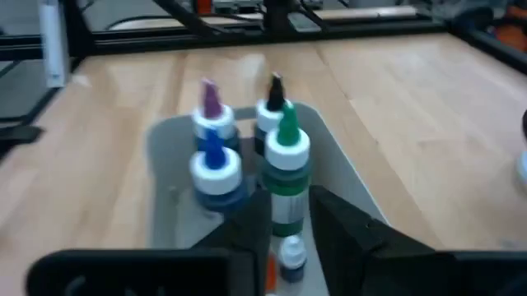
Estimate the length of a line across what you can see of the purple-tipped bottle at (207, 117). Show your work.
Physical size ~ 2.7 cm
Endpoints: (193, 119), (232, 114)
Apparent size = sqrt((232 - 193)**2 + (119 - 114)**2) = 39 px
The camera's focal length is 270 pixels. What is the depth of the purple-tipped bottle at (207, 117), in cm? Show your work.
Distance from the camera = focal length * physical size / apparent size = 270 * 2.7 / 39 = 18.7 cm
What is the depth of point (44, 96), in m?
0.386
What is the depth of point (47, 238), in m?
0.226
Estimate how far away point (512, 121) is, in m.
0.338
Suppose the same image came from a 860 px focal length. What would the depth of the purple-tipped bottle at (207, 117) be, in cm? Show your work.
Distance from the camera = focal length * physical size / apparent size = 860 * 2.7 / 39 = 59.5 cm
